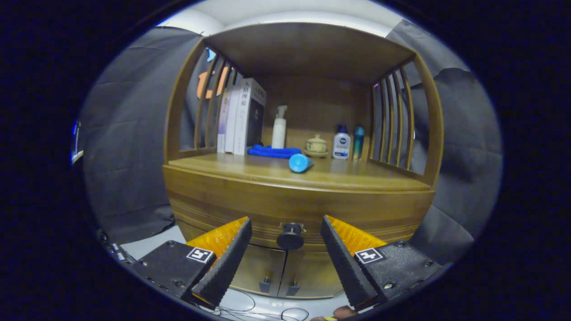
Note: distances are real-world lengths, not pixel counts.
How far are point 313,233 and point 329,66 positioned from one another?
53.9cm

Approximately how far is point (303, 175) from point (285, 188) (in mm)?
52

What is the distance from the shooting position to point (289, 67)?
417 mm

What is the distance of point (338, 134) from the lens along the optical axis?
482 mm

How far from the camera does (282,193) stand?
0.192m

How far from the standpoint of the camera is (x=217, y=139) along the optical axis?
1.346ft

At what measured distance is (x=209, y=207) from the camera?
0.214 metres

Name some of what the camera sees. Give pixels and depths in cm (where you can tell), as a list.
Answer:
- cabinet [286, 272]
- blue tube [300, 162]: 23.6 cm
- countertop [267, 171]: 23.9 cm
- drawer [294, 213]: 19.4 cm

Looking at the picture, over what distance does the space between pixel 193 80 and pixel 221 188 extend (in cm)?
115.3

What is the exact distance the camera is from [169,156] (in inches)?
8.95

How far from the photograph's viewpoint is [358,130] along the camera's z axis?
1.544ft

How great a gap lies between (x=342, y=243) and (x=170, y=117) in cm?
35.1

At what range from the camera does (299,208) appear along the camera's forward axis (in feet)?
0.631

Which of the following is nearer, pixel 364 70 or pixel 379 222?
pixel 379 222

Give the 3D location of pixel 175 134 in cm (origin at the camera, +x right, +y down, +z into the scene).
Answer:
(-23.4, -6.4, 23.6)

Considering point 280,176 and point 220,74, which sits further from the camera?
point 220,74

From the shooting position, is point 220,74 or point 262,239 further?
point 220,74

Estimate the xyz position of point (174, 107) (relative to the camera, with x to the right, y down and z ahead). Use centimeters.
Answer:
(-23.2, -12.6, 21.5)
